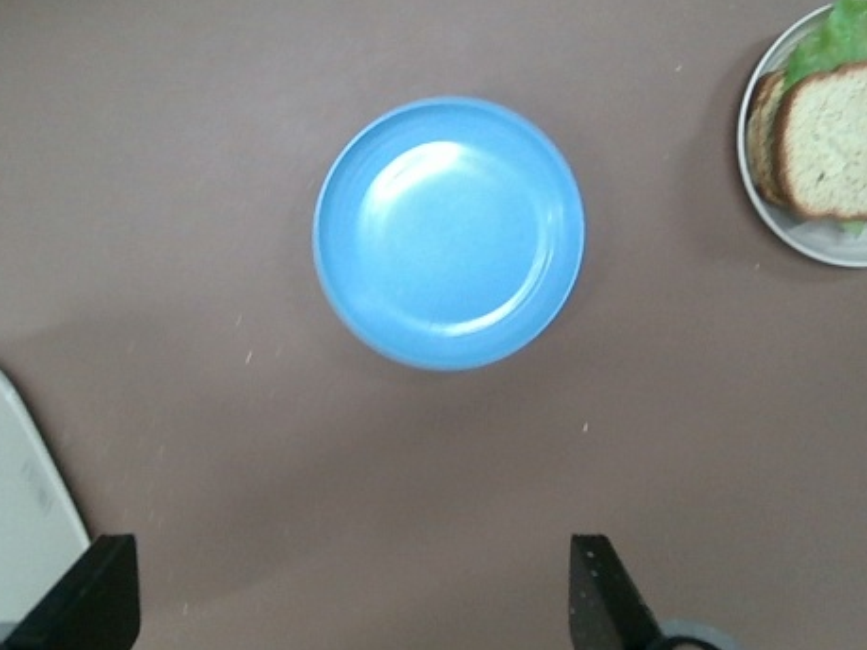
Operator: What up/down adjustment of the end effector, in its own frame, centers it on the blue plate seen at (448, 225) in centimeters? Count up as positive.
Robot: +6.3
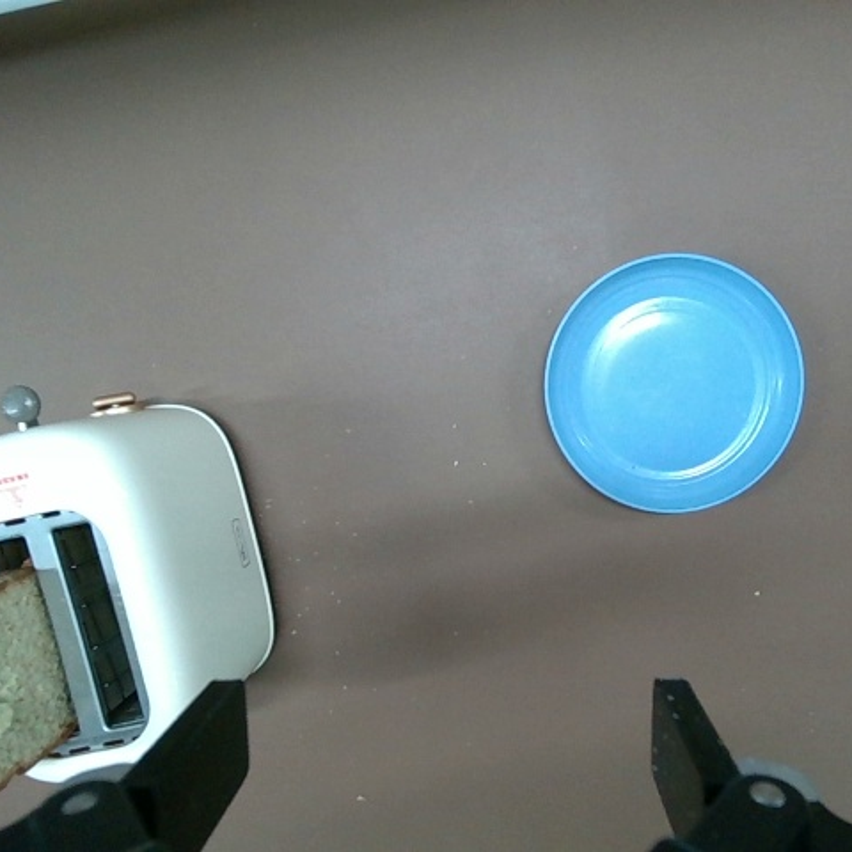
Operator: What up/down adjustment of the end effector, in its own frame, centers it on the toaster seen at (121, 501) in centimeters? Count up as positive.
Robot: +0.1
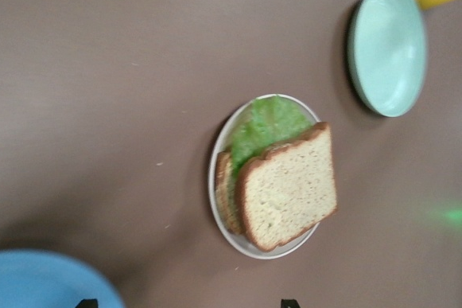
Operator: What up/down adjustment of the end effector, in its own frame, centers it on the sandwich seen at (275, 189) in centimeters? Positive means up.
Robot: +4.6
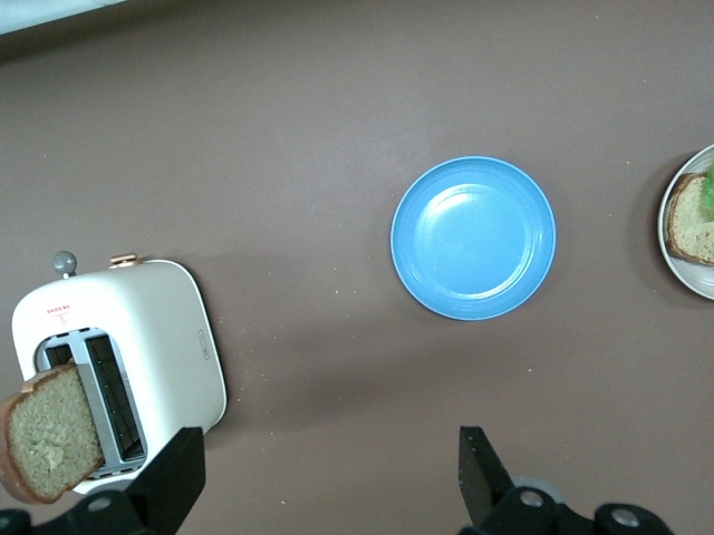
Operator: What up/down adjustment of the end effector, in its own frame, centers it on the blue plate seen at (474, 223) in centimeters? Use signs: + is up.
Robot: +9.0
